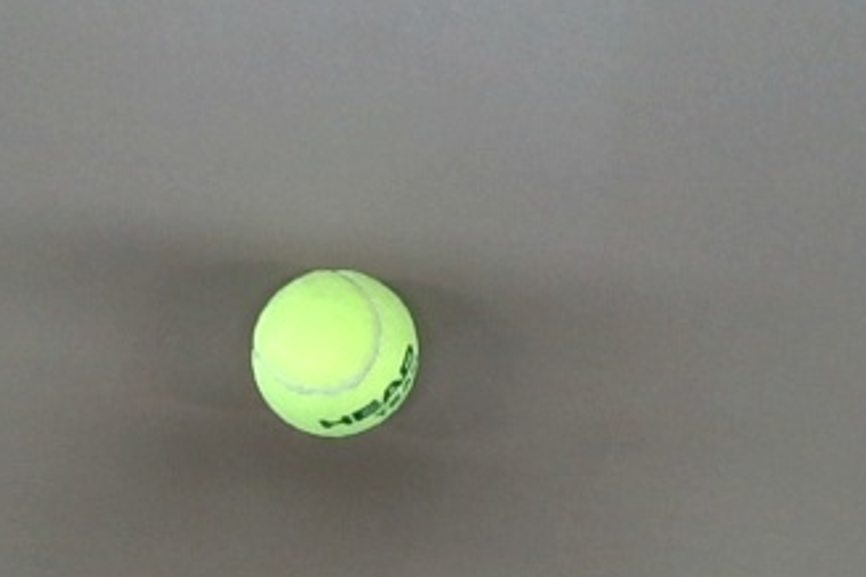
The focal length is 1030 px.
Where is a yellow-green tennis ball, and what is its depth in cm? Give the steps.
Position in the image: (337, 334)
Endpoints: (252, 353), (417, 353)
Apparent size = 417 - 252 = 165 px
Physical size: about 6.4 cm
Distance from the camera = focal length * physical size / apparent size = 1030 * 6.4 / 165 = 40.0 cm
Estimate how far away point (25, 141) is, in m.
0.432
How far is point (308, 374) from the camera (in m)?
0.392
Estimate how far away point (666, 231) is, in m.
0.428
